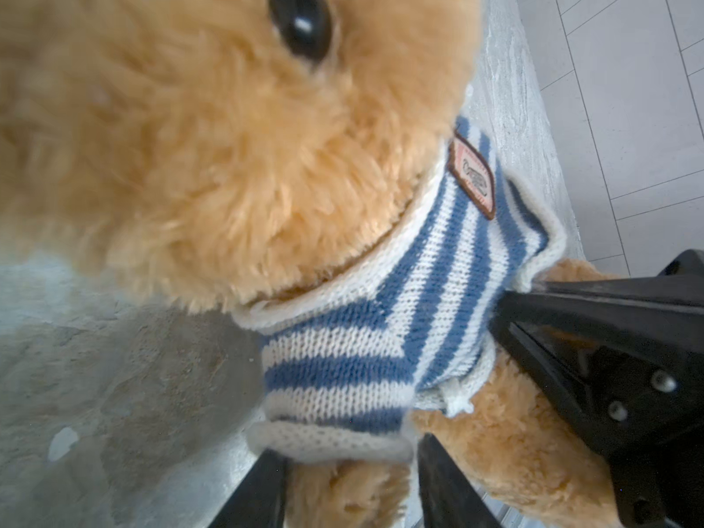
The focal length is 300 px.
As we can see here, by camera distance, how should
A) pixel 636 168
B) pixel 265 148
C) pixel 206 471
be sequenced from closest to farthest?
pixel 265 148
pixel 206 471
pixel 636 168

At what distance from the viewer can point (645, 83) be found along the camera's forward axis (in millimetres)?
507

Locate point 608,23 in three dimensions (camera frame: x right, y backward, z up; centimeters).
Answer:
(44.1, -52.8, 38.5)

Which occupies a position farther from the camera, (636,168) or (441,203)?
(636,168)

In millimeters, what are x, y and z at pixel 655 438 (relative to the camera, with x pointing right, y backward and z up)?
(117, -109, -62)

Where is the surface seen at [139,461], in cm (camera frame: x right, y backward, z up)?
(-8.1, -10.8, -7.0)

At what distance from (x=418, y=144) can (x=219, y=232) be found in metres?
0.05

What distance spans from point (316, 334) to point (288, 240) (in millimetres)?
26

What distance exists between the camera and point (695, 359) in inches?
3.73

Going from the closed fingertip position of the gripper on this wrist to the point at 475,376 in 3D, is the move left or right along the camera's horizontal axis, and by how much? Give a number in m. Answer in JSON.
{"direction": "right", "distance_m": 0.057}

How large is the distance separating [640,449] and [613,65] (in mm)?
664

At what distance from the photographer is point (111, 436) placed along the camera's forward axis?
106mm

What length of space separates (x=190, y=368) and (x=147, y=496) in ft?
0.15

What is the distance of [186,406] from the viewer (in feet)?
0.40

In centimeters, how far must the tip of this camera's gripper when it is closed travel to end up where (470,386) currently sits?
6.7

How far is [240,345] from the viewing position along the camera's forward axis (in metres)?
0.14

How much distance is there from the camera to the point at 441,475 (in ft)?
0.23

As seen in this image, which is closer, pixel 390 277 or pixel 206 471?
pixel 390 277

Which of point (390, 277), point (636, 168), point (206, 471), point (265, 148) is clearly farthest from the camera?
point (636, 168)

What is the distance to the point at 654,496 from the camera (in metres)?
0.10

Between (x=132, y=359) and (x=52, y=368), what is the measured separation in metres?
0.02

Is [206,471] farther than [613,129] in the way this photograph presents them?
No

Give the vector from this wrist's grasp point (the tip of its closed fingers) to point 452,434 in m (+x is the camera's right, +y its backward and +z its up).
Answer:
(0.050, -0.050, -0.023)

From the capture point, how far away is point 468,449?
139 millimetres

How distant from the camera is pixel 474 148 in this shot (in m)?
0.13

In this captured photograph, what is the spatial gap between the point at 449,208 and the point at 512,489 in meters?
0.13

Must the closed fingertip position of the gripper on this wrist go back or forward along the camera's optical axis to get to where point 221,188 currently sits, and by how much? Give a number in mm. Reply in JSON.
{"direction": "back", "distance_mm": 29}
